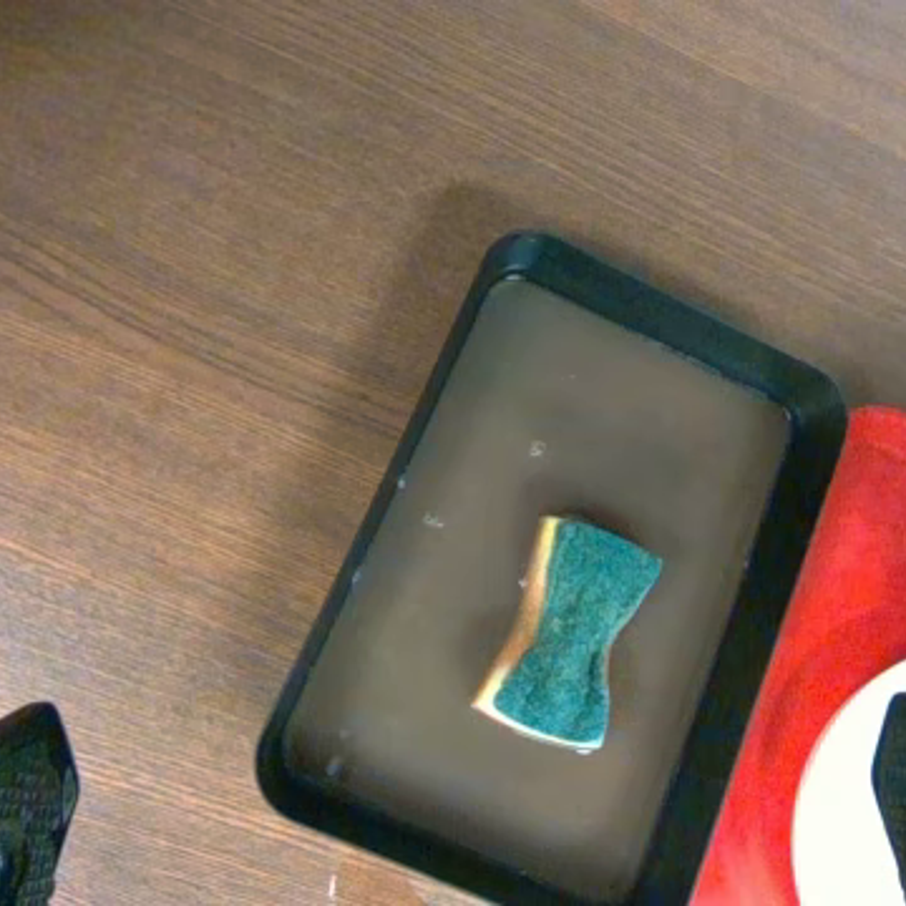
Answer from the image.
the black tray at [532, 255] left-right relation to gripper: right
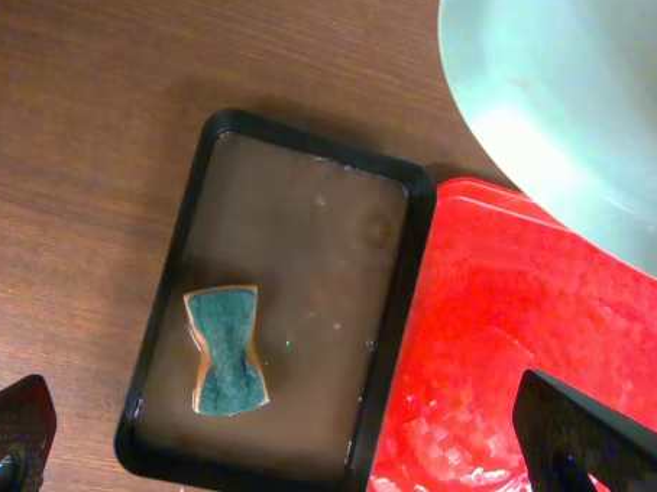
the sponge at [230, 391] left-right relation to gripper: left
